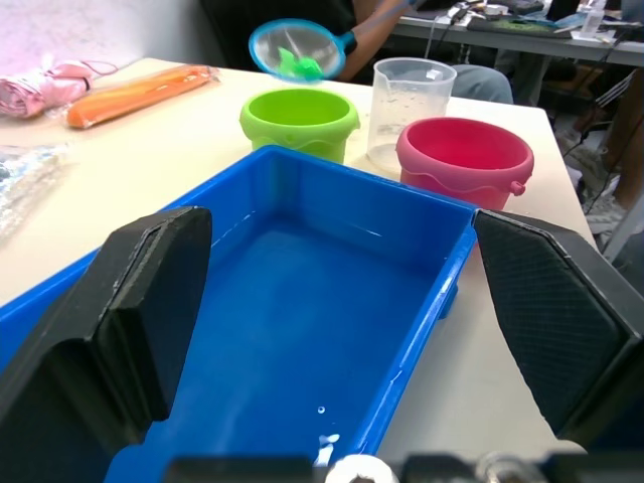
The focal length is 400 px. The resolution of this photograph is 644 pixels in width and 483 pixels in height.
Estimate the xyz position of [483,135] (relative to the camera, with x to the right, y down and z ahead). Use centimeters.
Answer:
(16.0, -10.7, 39.4)

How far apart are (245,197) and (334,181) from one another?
0.078 meters

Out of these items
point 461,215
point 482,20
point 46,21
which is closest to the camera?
point 461,215

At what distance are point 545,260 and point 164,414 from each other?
74 mm

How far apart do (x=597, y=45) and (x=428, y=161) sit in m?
1.004

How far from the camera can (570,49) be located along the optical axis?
40.22 inches

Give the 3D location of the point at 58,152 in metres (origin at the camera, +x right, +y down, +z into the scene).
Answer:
(-0.310, -0.106, 0.459)

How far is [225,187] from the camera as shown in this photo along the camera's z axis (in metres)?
0.314

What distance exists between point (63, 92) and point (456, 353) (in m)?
0.684

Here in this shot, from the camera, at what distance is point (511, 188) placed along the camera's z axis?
32.5 cm

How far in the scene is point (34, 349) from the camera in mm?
53

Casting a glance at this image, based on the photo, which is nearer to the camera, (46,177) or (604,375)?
(604,375)

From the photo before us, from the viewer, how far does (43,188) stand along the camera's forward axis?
16.43 inches

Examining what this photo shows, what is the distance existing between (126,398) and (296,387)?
0.190 meters

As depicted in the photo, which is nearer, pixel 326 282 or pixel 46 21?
pixel 326 282

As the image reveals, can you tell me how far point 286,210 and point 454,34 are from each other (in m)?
1.001

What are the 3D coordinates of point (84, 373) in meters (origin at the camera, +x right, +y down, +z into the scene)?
(-0.034, 0.019, 0.056)

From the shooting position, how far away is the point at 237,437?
0.216m

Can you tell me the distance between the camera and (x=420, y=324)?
0.201 meters

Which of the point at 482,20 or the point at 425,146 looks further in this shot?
the point at 482,20

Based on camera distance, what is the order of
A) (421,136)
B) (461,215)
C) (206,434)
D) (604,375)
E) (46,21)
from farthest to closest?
(46,21)
(421,136)
(461,215)
(206,434)
(604,375)

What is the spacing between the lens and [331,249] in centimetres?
33.9

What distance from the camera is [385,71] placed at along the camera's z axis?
47.5 centimetres
